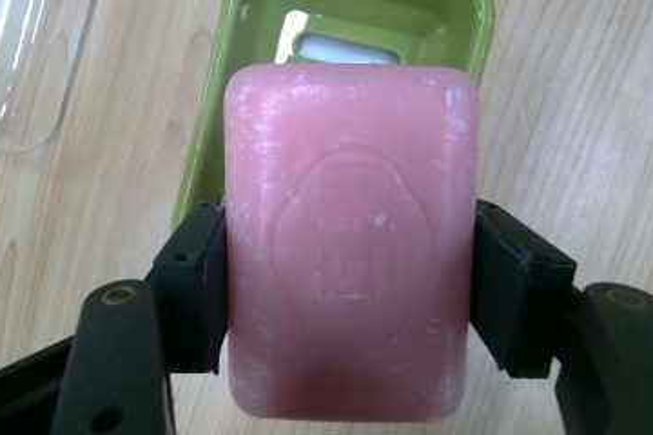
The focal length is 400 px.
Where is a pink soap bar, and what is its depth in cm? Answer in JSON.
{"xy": [352, 135], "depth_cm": 7.0}
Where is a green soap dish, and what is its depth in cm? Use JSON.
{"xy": [409, 31], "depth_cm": 14.9}
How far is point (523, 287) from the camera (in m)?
0.07
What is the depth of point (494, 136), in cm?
16.5
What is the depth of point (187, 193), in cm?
13.8
